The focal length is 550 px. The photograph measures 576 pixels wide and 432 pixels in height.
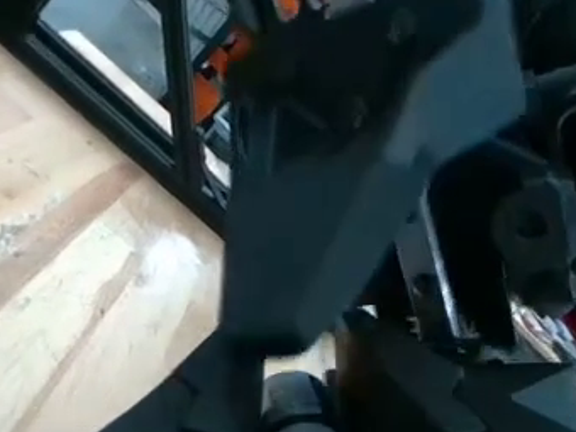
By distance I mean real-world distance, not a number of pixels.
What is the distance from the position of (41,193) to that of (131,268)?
0.075 meters

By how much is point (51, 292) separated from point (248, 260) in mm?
250

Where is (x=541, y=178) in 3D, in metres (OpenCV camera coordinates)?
(0.056, -0.008, 0.127)

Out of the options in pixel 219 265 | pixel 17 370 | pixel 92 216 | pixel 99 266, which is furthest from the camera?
pixel 219 265

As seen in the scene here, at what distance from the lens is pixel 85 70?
0.470 meters

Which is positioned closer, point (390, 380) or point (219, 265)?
point (390, 380)

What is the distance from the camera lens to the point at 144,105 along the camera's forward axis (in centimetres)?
50.8

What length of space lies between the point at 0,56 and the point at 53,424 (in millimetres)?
309

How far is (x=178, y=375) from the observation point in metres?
0.073

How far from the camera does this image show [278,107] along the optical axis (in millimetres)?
112

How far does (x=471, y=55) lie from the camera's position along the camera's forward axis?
94 mm

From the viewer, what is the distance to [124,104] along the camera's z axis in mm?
475

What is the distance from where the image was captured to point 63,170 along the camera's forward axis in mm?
379

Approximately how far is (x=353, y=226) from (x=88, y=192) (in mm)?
344

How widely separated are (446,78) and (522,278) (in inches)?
2.53

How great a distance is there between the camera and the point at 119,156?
452 millimetres

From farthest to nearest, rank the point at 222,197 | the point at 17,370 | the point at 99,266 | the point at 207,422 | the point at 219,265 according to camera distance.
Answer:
1. the point at 222,197
2. the point at 219,265
3. the point at 99,266
4. the point at 17,370
5. the point at 207,422

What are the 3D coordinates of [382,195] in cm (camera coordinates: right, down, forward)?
(1.3, -0.3, 8.1)

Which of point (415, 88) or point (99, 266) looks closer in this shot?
point (415, 88)

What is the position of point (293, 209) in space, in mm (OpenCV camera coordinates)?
(1, -1, 84)

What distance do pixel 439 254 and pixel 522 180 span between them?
25 mm

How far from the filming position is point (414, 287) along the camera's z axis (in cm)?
12.8

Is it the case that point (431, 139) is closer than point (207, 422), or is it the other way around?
point (207, 422)
